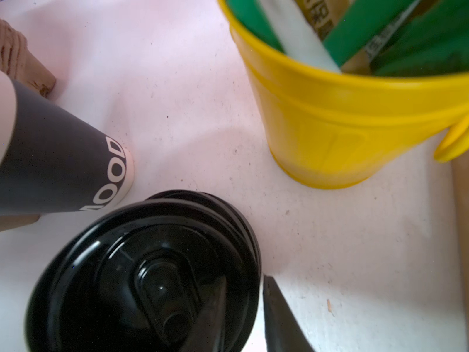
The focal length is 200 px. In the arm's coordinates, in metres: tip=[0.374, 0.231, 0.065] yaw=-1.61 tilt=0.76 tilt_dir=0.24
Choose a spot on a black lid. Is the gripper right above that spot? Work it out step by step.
Black lid: pixel (125, 289)
Where the gripper would land: (247, 285)
Error right in the picture: about -0.062 m
Error up in the picture: about -0.002 m
Picture right, in the arm's axes = (cos(yaw), sin(yaw)) = (cos(-1.61), sin(-1.61)) = (-0.039, -0.999)
Picture up, in the arm's axes = (-sin(yaw), cos(yaw)) = (0.999, -0.039)
Move = error right * picture right + error up * picture up = -0.062 * (-0.039, -0.999) + (-0.002) * (0.999, -0.039) = (0.000, 0.062) m
Target = tip + move = (0.374, 0.231) + (0.000, 0.062) = (0.374, 0.293) m
Distance to move = sqrt(0.000^2 + 0.062^2) = 0.062 m
Lined up (within 0.02 m)? 0.062 >= 0.02, so no
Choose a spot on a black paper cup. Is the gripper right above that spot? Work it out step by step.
Black paper cup: pixel (49, 165)
Where the gripper would land: (247, 285)
Error right in the picture: about -0.116 m
Error up in the picture: about 0.059 m
Picture right, in the arm's axes = (cos(yaw), sin(yaw)) = (cos(-1.61), sin(-1.61)) = (-0.039, -0.999)
Picture up, in the arm's axes = (-sin(yaw), cos(yaw)) = (0.999, -0.039)
Move = error right * picture right + error up * picture up = -0.116 * (-0.039, -0.999) + 0.059 * (0.999, -0.039) = (0.063, 0.114) m
Target = tip + move = (0.374, 0.231) + (0.063, 0.114) = (0.437, 0.345) m
Distance to move = sqrt(0.063^2 + 0.114^2) = 0.130 m
Lined up (within 0.02 m)? 0.130 >= 0.02, so no
